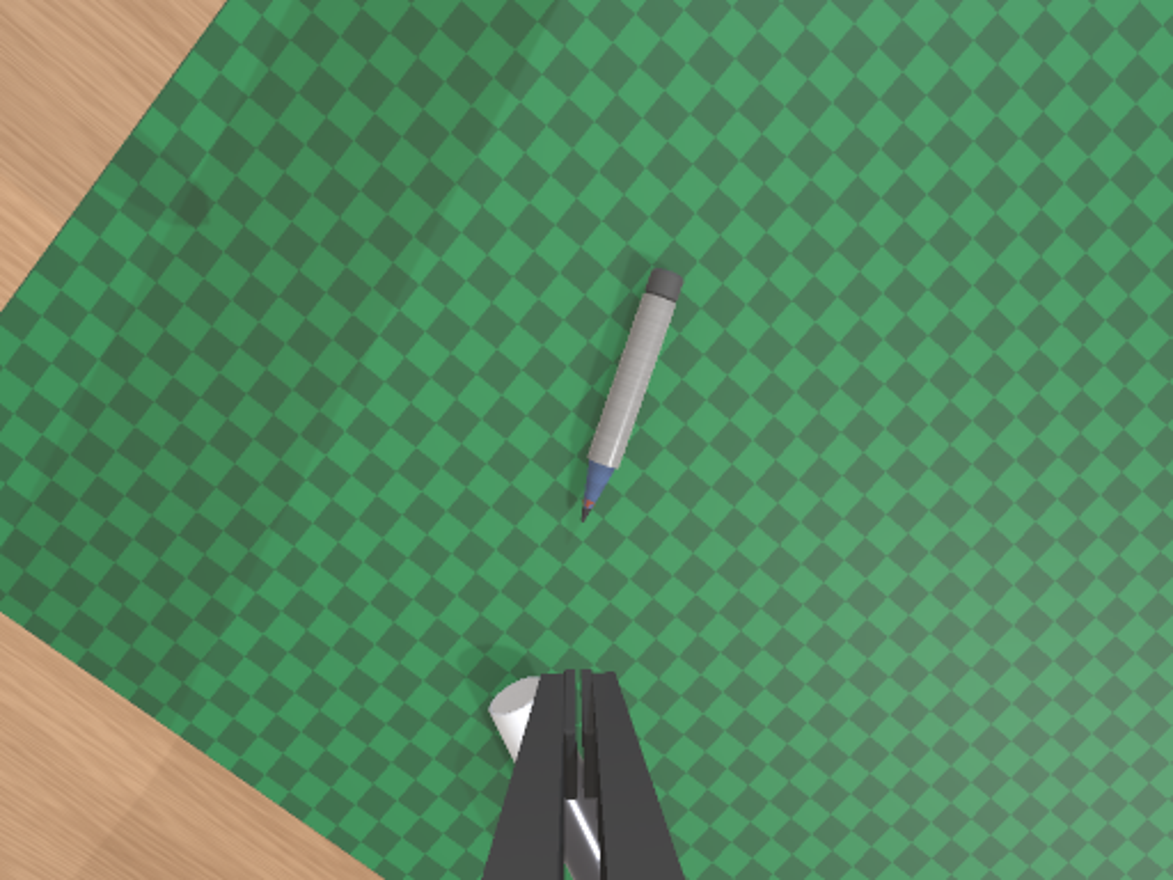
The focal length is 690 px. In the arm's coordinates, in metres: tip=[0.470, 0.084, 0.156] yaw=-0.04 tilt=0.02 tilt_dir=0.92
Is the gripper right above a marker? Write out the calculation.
Marker: at (631, 381)
Going straight down, the gripper lands at: (570, 493)
Offset right in the image ~ 0.019 m
Offset up in the image ~ 0.039 m
Image right, in the arm's axes = (cos(yaw), sin(yaw)) = (cos(-0.04), sin(-0.04)) = (0.999, -0.040)
Image up, in the arm's axes = (-sin(yaw), cos(yaw)) = (0.040, 0.999)
Move = offset right * image right + offset up * image up = 0.019 * (0.999, -0.040) + 0.039 * (0.040, 0.999) = (0.021, 0.038) m
New position = tip + move = (0.470, 0.084) + (0.021, 0.038) = (0.491, 0.122) m
Length of the move = sqrt(0.021**2 + 0.038**2) = 0.043 m
Lined up (within 0.02 m)? 0.043 >= 0.02, so no
